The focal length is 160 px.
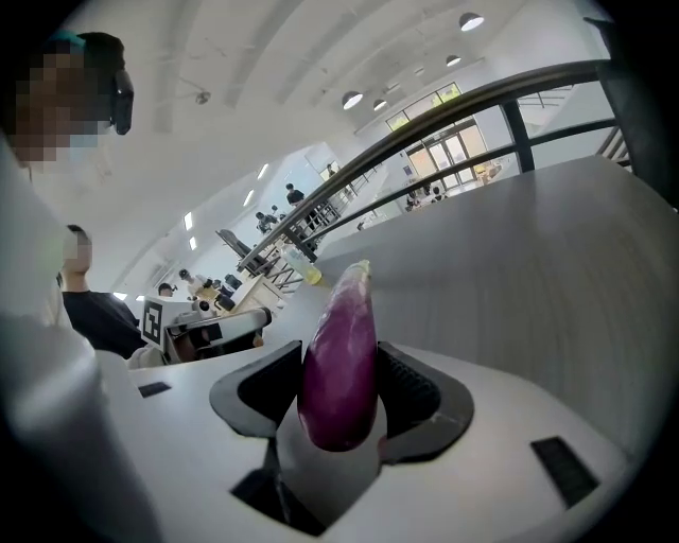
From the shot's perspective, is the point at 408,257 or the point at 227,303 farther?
the point at 227,303

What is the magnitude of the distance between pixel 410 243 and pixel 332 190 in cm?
54.0

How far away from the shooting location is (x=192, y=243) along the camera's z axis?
432.7cm

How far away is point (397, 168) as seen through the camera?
6302 mm

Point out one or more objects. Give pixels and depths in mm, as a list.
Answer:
- eggplant [342,360]: 89 mm

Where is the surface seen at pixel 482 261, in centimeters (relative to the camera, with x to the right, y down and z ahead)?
(25.7, -0.1, 23.4)

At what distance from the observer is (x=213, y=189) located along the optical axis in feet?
7.235

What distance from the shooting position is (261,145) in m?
2.906

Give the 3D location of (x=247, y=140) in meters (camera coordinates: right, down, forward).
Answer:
(-2.006, -2.613, 2.642)

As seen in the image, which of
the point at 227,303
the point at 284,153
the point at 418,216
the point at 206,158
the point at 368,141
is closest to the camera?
the point at 418,216

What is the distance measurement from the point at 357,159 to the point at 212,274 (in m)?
6.958

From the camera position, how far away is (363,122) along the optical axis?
600.2 centimetres

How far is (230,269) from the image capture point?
5.692 metres

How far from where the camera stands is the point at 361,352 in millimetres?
95

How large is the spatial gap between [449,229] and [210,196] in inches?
128.33

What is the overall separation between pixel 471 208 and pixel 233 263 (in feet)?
23.311

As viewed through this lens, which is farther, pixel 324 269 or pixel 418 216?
pixel 324 269

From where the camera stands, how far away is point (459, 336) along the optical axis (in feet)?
0.596
